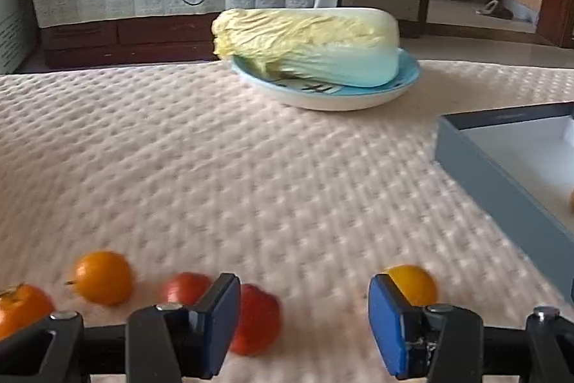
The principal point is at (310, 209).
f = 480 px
(1) With the camera at the origin and axes x forward, y right, z up, what are the coordinates of the stemmed tangerine in meters?
Solution: (0.201, -0.141, -0.068)
(2) Where in 3D space is the cabbage, relative to the camera? Use the camera axes x forward, y right, z up and give the answer in meters.
Solution: (0.468, 0.002, 0.117)
